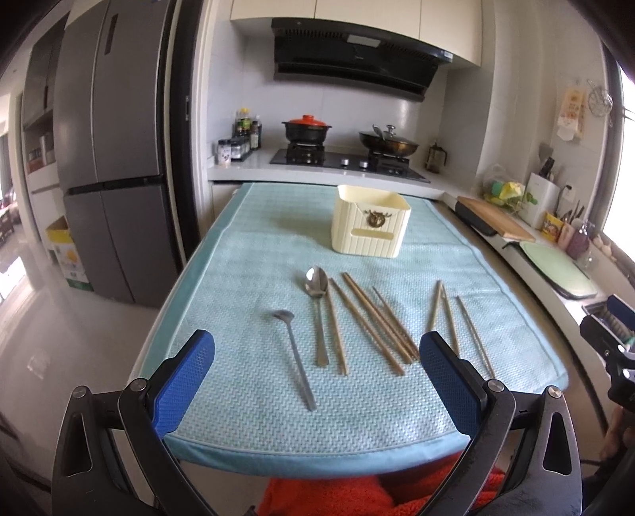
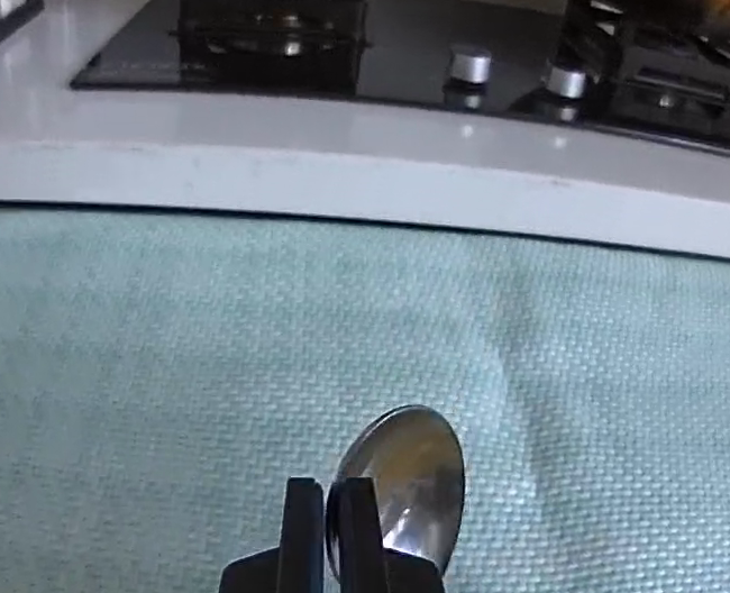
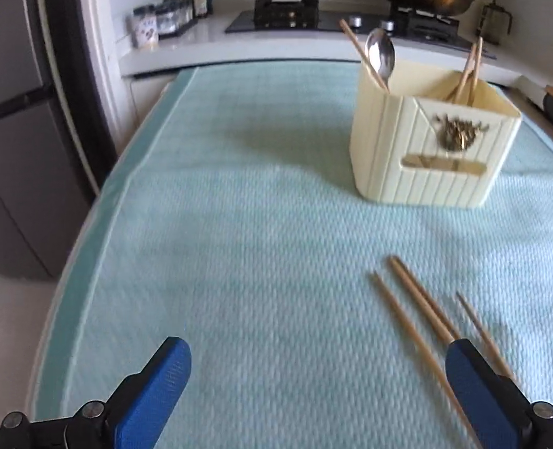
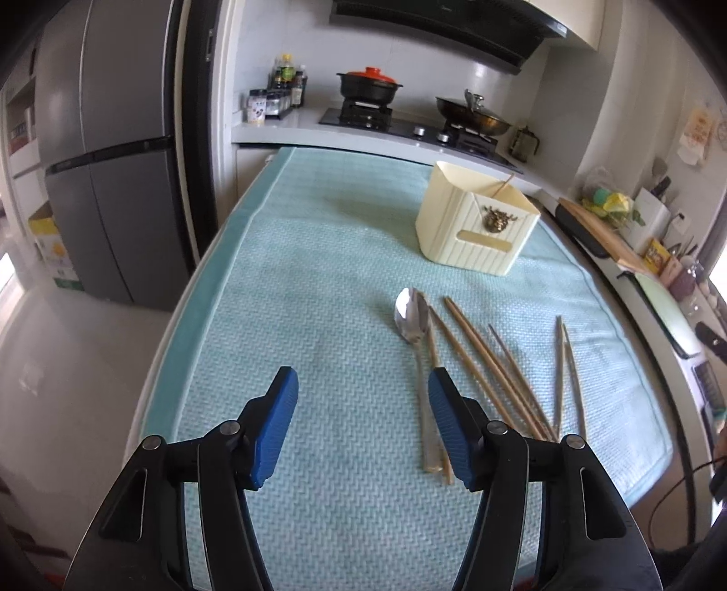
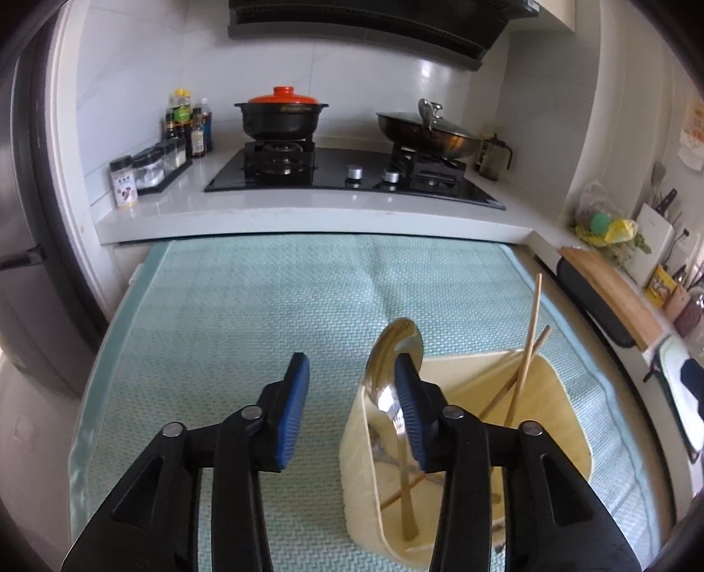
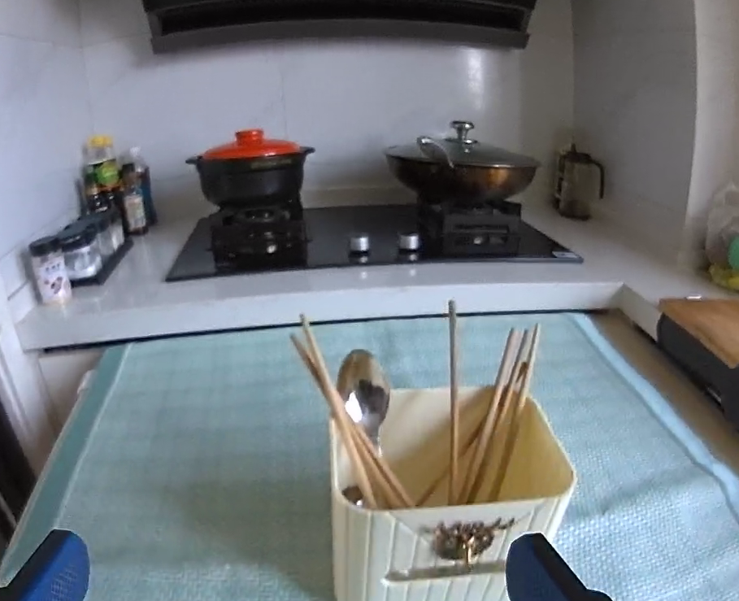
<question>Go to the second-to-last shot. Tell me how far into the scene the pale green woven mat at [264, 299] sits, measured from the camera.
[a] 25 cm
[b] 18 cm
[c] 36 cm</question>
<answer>[c] 36 cm</answer>
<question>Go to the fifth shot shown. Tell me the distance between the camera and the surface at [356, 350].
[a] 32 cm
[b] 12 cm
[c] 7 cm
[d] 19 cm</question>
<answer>[a] 32 cm</answer>
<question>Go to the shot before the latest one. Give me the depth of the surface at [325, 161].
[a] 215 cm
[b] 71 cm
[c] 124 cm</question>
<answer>[b] 71 cm</answer>
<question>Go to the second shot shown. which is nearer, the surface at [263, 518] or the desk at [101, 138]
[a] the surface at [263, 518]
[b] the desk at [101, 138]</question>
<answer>[a] the surface at [263, 518]</answer>
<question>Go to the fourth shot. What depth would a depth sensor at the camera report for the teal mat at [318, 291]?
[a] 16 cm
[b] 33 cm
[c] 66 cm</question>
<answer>[b] 33 cm</answer>
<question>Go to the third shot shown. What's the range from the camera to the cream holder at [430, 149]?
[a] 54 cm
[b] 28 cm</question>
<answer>[b] 28 cm</answer>
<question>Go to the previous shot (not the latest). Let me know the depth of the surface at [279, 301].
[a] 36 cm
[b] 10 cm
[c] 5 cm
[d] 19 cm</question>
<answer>[a] 36 cm</answer>
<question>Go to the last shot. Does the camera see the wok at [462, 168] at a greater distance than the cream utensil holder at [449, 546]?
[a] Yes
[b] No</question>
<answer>[a] Yes</answer>
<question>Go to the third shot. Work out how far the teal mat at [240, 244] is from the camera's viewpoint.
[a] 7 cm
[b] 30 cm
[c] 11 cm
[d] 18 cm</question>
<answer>[b] 30 cm</answer>
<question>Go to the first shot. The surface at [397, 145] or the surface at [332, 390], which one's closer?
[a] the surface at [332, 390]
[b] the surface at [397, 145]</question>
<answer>[a] the surface at [332, 390]</answer>
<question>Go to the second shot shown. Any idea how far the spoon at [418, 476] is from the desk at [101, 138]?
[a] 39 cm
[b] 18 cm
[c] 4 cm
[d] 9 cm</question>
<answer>[a] 39 cm</answer>
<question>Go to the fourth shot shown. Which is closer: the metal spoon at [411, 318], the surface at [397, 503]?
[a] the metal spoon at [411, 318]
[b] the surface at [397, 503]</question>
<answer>[b] the surface at [397, 503]</answer>
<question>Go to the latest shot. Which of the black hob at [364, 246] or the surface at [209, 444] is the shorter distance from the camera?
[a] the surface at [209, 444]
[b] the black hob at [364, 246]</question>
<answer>[a] the surface at [209, 444]</answer>
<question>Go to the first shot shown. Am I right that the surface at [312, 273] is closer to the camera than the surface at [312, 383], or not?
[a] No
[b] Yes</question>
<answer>[a] No</answer>
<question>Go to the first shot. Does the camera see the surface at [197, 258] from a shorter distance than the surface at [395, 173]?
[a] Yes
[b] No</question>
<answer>[a] Yes</answer>
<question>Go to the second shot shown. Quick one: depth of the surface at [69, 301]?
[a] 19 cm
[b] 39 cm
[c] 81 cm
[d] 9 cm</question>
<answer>[b] 39 cm</answer>
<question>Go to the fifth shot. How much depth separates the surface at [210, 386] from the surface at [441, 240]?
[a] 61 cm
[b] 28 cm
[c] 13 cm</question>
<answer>[b] 28 cm</answer>
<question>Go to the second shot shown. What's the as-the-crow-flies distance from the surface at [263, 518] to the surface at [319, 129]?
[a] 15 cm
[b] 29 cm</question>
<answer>[b] 29 cm</answer>
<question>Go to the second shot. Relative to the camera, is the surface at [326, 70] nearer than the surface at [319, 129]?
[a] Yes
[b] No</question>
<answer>[b] No</answer>
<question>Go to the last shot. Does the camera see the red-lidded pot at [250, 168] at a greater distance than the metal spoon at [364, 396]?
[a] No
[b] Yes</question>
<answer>[b] Yes</answer>
